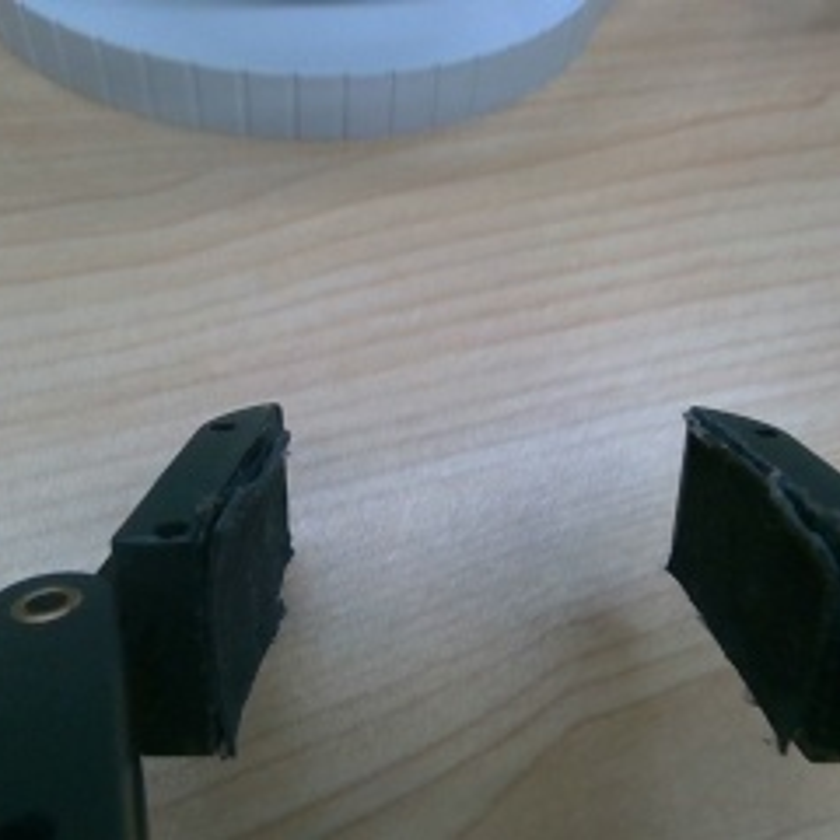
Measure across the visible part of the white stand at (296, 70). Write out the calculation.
True span ≈ 11.6 cm
Opposite edges: (43, 70), (558, 70)
Span in the image = 558 − 43 = 515 px
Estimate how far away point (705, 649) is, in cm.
11.2
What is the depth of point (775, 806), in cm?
10.2
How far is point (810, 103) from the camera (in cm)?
19.1
